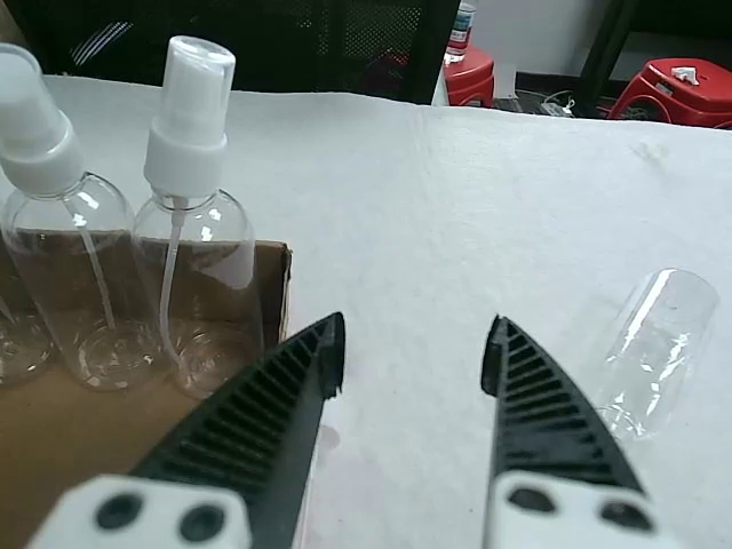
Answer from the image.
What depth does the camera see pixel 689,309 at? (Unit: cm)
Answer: 30.2 centimeters
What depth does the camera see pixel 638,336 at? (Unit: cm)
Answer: 28.2 centimeters
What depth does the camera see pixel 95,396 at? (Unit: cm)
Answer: 22.1 centimeters
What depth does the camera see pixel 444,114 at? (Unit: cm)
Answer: 42.1 centimeters
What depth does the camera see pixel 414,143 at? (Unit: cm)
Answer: 40.0 centimeters
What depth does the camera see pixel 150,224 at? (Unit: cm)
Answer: 16.2 centimeters
